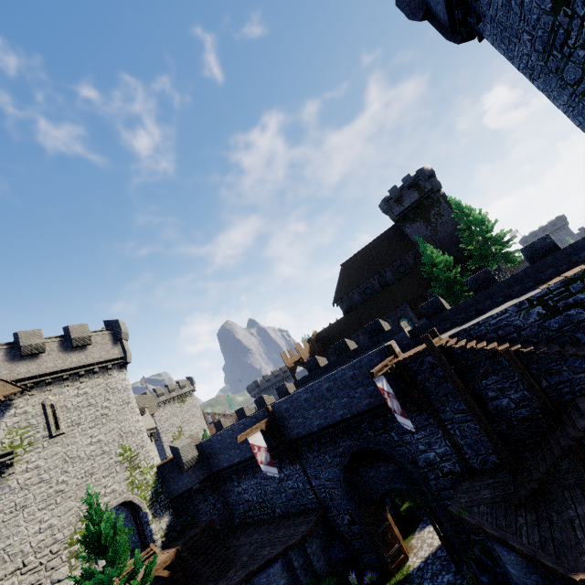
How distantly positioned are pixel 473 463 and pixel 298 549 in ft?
35.7

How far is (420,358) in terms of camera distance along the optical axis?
15008 mm

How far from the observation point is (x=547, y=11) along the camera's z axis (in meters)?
7.26

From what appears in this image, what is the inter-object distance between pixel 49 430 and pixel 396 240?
43296mm

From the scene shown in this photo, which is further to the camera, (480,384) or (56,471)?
(56,471)

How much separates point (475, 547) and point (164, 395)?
5739cm

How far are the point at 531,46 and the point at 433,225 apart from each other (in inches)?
1304

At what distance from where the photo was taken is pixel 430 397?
1484 cm

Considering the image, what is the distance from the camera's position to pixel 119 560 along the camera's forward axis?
12.8 m

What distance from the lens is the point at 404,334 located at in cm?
1848

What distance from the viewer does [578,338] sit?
1162cm

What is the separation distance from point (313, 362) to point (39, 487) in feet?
62.8

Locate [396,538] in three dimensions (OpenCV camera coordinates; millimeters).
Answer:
(5996, 14238, 16906)

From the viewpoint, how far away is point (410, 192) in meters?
40.4

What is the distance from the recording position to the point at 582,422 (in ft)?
30.4

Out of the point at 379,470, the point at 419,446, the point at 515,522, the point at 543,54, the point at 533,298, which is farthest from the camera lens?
the point at 379,470

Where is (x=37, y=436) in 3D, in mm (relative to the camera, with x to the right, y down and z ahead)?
(-16745, 9436, 19172)

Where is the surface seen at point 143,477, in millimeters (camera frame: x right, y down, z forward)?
(-11164, 13912, 21984)

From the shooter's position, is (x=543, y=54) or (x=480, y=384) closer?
(x=543, y=54)

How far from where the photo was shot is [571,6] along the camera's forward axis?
6.54 m

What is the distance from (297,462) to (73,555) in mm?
14248

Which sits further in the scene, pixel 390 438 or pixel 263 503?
pixel 263 503

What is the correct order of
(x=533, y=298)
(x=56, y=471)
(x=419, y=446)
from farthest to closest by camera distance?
(x=56, y=471) → (x=419, y=446) → (x=533, y=298)
